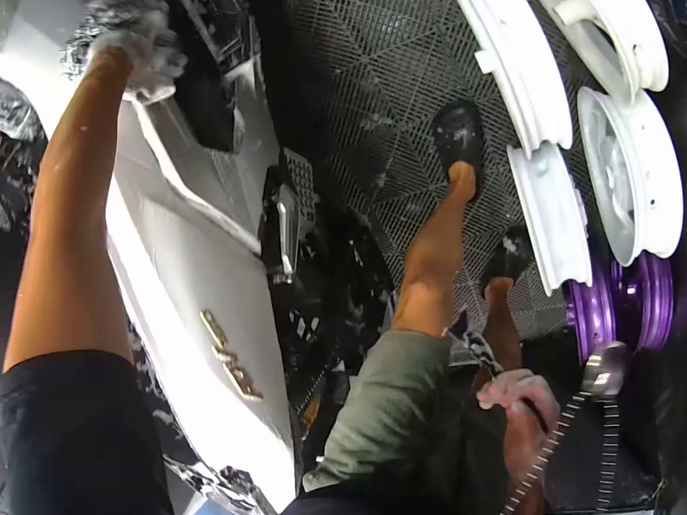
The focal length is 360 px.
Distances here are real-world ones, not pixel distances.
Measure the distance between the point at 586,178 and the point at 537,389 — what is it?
771mm

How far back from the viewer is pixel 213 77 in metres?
0.541

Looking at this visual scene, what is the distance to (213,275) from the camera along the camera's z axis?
0.448 metres

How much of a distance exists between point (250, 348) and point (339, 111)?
0.685m

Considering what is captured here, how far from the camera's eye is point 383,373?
1.604 feet

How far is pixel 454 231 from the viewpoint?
0.745 metres

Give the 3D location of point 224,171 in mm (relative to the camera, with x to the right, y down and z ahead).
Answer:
(-166, -122, 481)

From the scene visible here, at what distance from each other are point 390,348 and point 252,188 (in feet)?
1.000

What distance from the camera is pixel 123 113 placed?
0.399 metres

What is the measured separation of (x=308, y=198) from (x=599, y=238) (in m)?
0.864

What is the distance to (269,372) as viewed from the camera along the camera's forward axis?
0.473 metres

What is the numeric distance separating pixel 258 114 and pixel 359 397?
1.569 feet

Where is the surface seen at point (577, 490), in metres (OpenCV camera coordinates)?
(0.710, 0.671, 0.739)

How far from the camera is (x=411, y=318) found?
0.528 meters

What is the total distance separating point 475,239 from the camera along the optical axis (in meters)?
1.090

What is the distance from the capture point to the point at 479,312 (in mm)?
1268

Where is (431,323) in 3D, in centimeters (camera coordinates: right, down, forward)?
(13.0, 9.5, 51.6)

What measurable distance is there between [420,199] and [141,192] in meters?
0.819
